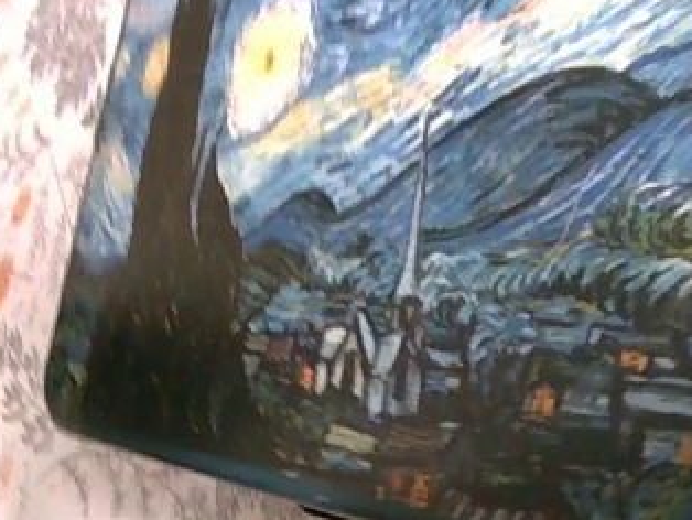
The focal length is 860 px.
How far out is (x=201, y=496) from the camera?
256mm

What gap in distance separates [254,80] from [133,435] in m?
0.058

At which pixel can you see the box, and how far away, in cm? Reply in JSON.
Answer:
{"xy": [604, 144], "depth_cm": 7.9}

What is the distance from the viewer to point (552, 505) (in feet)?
0.245

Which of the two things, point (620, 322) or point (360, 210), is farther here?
point (360, 210)

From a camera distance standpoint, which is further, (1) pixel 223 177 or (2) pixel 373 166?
(1) pixel 223 177

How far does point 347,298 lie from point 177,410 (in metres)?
0.039

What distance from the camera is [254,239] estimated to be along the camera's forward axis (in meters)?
0.122

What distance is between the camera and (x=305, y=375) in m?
0.106

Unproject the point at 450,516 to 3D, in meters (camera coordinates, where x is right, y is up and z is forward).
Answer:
(0.010, -0.025, 0.083)

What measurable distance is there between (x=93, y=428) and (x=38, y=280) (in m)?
0.273

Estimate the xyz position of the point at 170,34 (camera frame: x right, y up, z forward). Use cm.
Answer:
(-3.2, 4.1, 16.1)

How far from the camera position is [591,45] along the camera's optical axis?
0.271 ft

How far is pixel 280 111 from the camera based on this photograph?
4.93 inches

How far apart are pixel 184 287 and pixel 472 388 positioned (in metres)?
0.063

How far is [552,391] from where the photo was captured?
7.7 centimetres

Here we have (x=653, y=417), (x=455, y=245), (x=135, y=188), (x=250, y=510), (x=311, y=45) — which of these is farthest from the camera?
(x=250, y=510)

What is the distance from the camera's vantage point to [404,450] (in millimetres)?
90
